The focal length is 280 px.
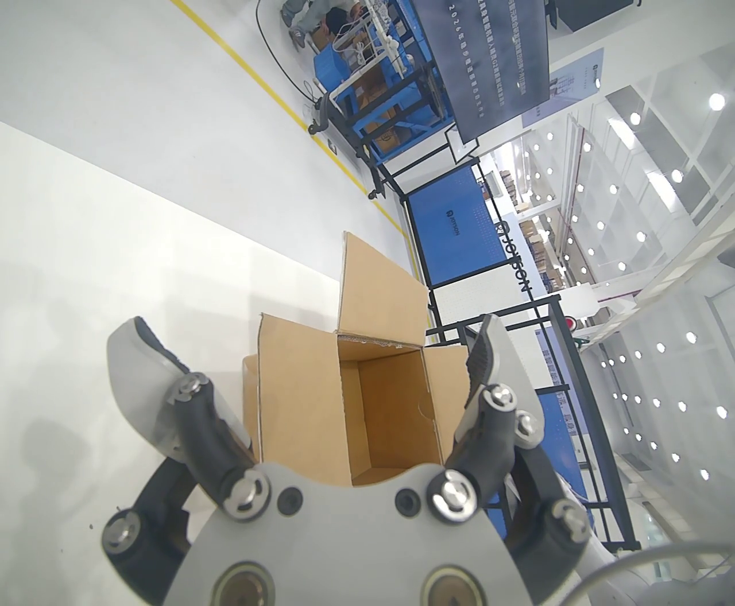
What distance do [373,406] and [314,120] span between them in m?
2.285

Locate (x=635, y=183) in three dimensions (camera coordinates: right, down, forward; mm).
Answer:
(3838, -1683, 3413)

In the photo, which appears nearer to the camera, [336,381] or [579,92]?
[336,381]

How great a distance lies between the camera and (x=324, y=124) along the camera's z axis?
211.0cm

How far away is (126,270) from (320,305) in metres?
0.335

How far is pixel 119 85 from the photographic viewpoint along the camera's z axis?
922 mm

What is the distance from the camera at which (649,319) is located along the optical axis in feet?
13.288

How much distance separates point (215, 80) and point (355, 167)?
154.4cm

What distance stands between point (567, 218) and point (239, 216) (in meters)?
5.630

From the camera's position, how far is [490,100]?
2256mm

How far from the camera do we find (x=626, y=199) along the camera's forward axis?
3.679 metres

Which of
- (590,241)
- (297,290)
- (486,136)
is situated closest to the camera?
(297,290)

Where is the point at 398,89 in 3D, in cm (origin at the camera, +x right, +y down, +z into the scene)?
(39.1, -182.9, 222.7)

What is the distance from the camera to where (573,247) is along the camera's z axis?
479.6cm

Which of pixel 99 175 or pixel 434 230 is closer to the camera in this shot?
pixel 99 175

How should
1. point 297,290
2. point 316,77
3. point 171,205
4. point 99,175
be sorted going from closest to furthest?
point 99,175 → point 171,205 → point 297,290 → point 316,77

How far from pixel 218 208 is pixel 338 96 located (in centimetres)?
216.0

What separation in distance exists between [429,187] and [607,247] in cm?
346.3

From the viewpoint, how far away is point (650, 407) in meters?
4.114

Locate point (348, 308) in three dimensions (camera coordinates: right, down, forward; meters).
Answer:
(-0.004, 0.001, 0.319)

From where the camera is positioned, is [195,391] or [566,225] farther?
[566,225]

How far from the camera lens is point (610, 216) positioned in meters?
4.139

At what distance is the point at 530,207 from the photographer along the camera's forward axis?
4.605 meters
